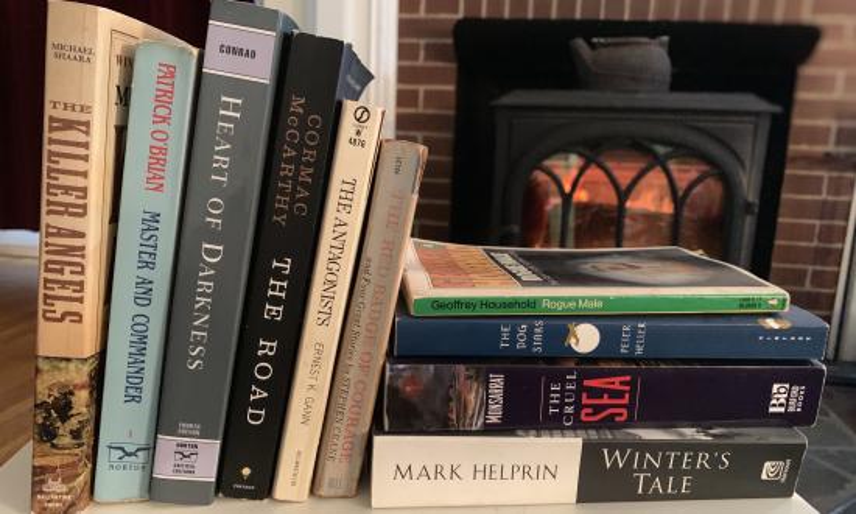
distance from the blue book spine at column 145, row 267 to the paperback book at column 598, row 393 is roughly 0.22 meters
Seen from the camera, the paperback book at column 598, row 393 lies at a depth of 0.49 meters.
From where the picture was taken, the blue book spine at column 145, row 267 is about 0.45 meters away.
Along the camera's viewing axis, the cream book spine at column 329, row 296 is 0.47 meters out.
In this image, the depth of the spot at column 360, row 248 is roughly 0.47 meters.
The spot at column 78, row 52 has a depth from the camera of 0.43 meters.
